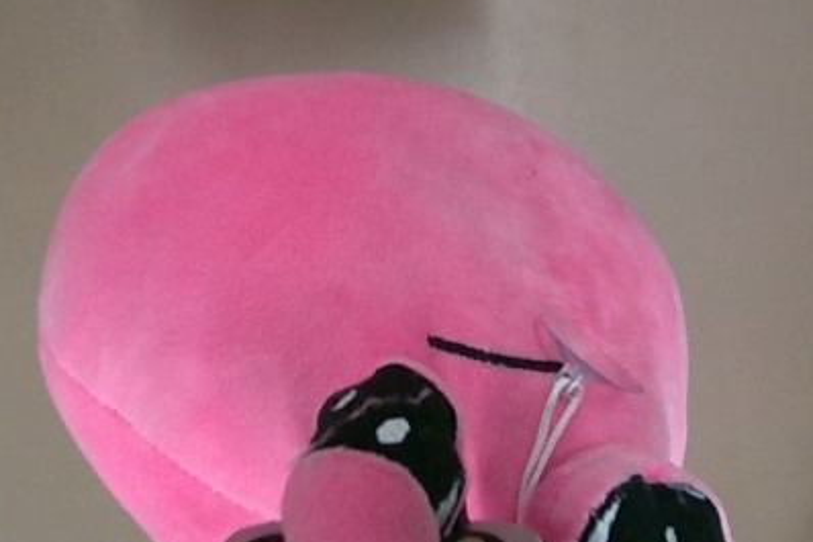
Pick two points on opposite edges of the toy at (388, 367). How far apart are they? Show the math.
Physical size ≈ 20.6 cm
Edges: (73, 436), (678, 305)
Size in the image = √((678 - 73)² + (436 - 305)²) = 619 px
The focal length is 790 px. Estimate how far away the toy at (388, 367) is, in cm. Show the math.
Depth = focal length × physical size / size in the image = 790 × 20.6 / 619 = 26.3 cm
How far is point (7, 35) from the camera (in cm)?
46.5
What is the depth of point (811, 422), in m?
0.641
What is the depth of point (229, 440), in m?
0.223
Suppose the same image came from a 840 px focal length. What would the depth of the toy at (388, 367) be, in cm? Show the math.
Depth = focal length × physical size / size in the image = 840 × 20.6 / 619 = 28.0 cm
